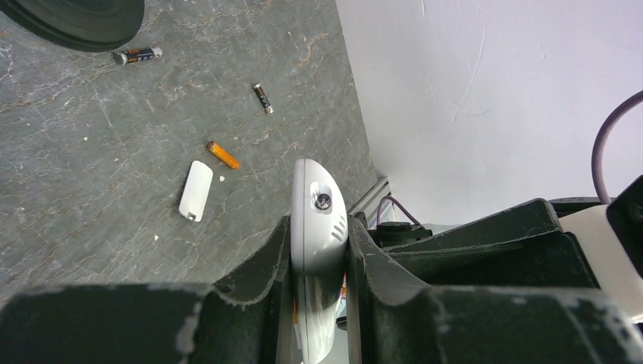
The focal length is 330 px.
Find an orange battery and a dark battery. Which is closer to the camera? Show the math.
Orange battery: pixel (221, 155), depth: about 35.3 cm
Dark battery: pixel (133, 56), depth: about 27.6 cm
Comparison: 27.6 < 35.3
Answer: dark battery
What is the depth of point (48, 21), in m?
0.220
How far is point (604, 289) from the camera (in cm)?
16.3
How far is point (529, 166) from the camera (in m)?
0.698
